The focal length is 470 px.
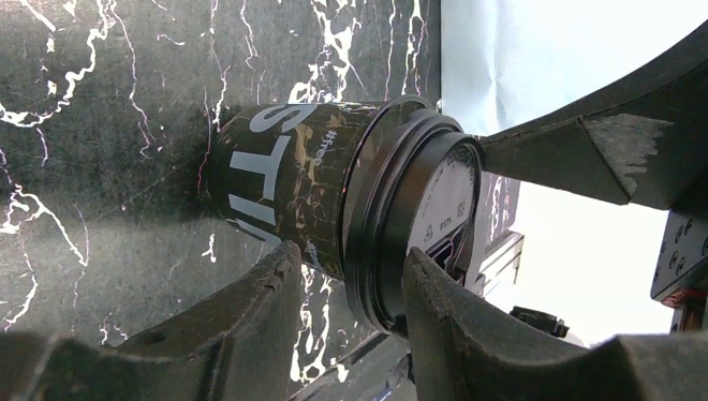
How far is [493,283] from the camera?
28.26 inches

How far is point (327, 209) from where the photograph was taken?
0.166 meters

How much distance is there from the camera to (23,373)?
0.104 feet

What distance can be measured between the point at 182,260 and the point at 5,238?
77 mm

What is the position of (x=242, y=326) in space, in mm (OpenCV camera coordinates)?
(-19, 22, 80)

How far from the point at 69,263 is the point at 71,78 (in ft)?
0.232

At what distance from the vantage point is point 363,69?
31.7 centimetres

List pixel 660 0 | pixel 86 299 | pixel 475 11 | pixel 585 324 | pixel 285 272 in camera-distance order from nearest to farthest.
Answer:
pixel 285 272 → pixel 86 299 → pixel 660 0 → pixel 475 11 → pixel 585 324

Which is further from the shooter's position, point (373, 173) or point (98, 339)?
point (98, 339)

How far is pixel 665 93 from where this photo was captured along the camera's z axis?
133mm

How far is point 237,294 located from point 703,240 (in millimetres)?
131

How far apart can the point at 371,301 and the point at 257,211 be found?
0.063m

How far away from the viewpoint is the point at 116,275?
0.198 metres

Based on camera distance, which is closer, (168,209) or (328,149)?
(328,149)

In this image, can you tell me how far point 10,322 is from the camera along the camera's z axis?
0.167 meters

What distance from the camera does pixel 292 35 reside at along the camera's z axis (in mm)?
255

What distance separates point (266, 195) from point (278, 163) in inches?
0.58

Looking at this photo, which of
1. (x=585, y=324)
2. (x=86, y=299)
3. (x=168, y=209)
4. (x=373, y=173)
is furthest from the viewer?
(x=585, y=324)

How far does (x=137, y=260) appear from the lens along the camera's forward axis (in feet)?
0.674

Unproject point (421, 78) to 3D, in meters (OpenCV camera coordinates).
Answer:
(0.056, -0.102, 0.387)

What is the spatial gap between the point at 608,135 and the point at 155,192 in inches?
7.18

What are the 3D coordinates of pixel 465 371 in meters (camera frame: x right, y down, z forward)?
(0.016, 0.024, 0.065)

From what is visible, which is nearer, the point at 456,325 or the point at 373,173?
the point at 456,325
